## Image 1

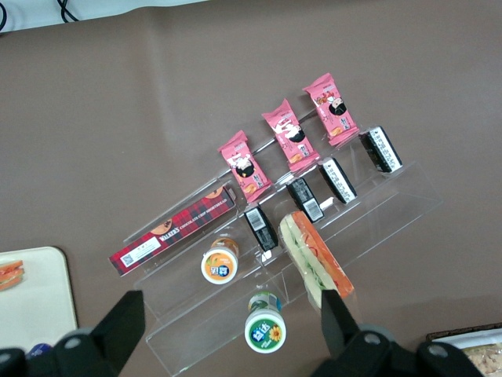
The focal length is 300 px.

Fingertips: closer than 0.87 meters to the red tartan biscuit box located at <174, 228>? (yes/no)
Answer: Yes.
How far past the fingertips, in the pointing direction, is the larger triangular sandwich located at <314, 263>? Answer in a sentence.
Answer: Only counting the approach direction, the larger triangular sandwich located at <314, 263> is forward of the fingertip plane by 0.243 meters.
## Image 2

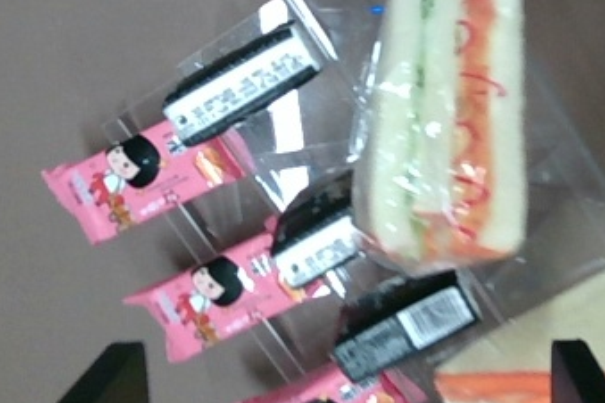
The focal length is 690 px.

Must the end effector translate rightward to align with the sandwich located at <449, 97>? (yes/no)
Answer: Yes.
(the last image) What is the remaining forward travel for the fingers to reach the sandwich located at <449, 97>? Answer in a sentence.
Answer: Along the gripper's pointing direction, the sandwich located at <449, 97> lies ahead of the fingertips by 0.079 meters.
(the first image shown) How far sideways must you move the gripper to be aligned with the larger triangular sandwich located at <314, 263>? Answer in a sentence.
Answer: Measured left/right from the fingertips, the larger triangular sandwich located at <314, 263> sits 0.089 meters to the right.
